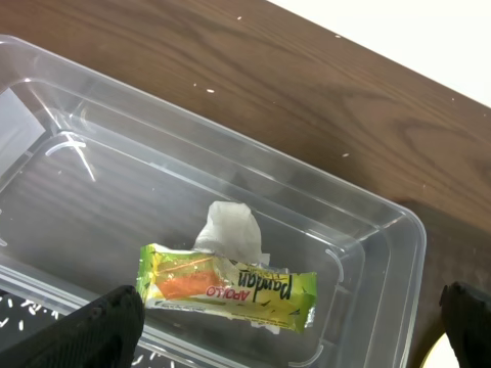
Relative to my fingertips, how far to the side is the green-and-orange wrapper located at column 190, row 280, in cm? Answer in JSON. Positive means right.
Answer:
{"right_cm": -7.2}
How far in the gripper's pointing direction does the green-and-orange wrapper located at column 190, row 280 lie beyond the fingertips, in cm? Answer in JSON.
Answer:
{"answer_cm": 11.6}
